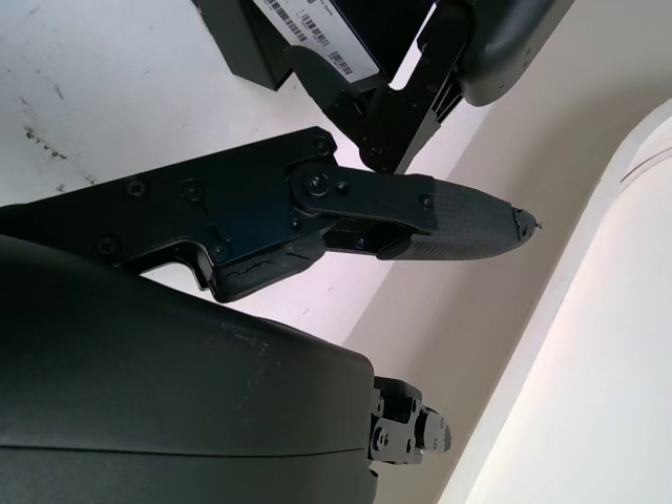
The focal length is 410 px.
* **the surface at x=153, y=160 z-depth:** 0.243m
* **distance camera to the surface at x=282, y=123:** 0.325m
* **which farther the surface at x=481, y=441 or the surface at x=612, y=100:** The surface at x=612, y=100
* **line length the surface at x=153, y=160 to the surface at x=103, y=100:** 0.046m
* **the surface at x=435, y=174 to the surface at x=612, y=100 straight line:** 0.633m
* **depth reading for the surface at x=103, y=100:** 0.203m
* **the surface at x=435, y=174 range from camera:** 0.729m
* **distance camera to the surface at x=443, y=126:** 0.645m
